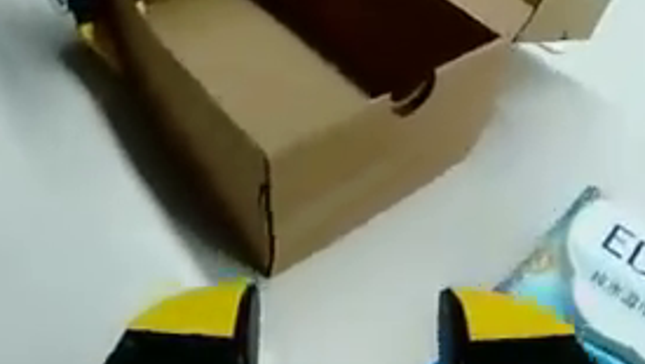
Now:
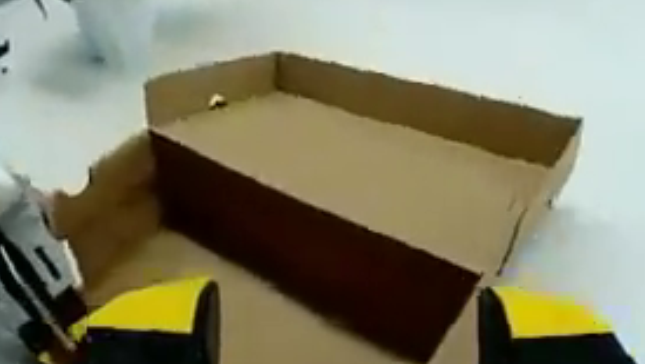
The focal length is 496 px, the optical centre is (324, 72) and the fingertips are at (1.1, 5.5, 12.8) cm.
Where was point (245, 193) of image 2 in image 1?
out of view
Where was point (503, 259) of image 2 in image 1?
[517, 30]
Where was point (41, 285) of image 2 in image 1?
out of view
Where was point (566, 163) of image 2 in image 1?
[589, 15]
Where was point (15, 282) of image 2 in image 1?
out of view
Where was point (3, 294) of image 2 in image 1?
out of view
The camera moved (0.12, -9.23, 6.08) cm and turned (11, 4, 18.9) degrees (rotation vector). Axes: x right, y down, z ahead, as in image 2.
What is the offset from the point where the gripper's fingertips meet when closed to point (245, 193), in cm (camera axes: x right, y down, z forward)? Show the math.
Same point in image 1: out of view, so can't triangulate
Estimated depth: about 31.7 cm
Right of the camera: about -5.2 cm
Down from the camera: about 8.0 cm
Offset = (right, down, depth) - fingertips = (-5.2, 8.0, 31.7) - (1.1, 5.5, 12.8) = (-6.3, 2.5, 18.9) cm
Between the fingers? no
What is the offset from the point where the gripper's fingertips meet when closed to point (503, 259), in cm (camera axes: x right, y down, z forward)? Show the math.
Same point in image 1: (517, 30)
Lens distortion: too large to triangulate
Estimated depth: about 21.3 cm
Right of the camera: about 8.5 cm
Down from the camera: about 8.9 cm
Offset = (right, down, depth) - fingertips = (8.5, 8.9, 21.3) - (1.1, 5.5, 12.8) = (7.4, 3.4, 8.5) cm
Between the fingers? no
